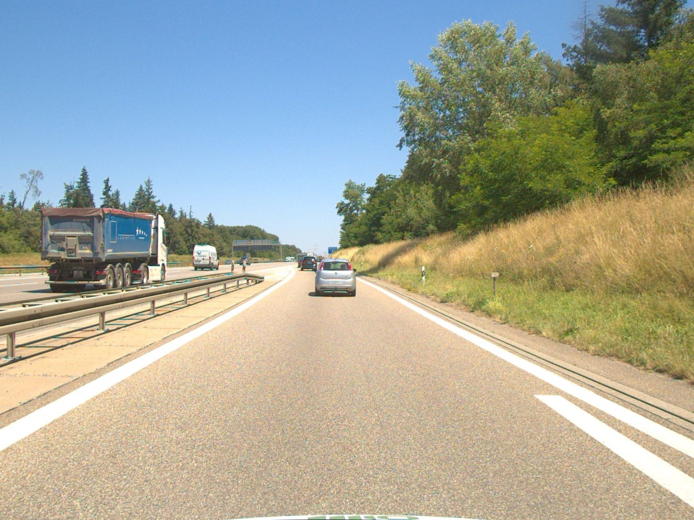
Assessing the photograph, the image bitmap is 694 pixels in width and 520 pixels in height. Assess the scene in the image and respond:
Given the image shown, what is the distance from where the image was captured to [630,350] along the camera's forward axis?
1056cm

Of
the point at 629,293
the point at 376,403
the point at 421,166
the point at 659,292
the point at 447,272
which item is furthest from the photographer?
the point at 421,166

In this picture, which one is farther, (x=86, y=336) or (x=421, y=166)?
(x=421, y=166)

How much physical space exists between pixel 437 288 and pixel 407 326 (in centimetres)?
1279

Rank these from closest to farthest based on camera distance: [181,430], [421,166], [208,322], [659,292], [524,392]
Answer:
[181,430], [524,392], [659,292], [208,322], [421,166]

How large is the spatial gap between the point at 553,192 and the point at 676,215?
762 inches

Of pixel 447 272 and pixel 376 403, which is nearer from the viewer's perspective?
pixel 376 403

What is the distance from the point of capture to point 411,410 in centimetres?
702

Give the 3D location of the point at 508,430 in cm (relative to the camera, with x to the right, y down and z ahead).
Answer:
(144, 146, 633)

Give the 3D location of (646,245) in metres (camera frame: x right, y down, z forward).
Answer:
(6.35, -0.30, 15.03)

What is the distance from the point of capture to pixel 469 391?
26.3ft

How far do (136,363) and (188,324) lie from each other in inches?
229

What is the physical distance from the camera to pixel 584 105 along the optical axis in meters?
39.3

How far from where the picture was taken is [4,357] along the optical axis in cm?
993

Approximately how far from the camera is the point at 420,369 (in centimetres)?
959

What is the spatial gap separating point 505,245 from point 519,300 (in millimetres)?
9972

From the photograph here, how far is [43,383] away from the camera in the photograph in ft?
26.7

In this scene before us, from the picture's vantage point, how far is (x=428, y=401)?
7.57 m

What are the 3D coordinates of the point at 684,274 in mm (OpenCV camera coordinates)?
(6264, 256, 13209)

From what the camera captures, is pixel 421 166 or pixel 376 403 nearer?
pixel 376 403

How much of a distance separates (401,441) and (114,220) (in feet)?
84.2

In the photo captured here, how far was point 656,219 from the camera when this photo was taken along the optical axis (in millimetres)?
16612

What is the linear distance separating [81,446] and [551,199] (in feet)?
113
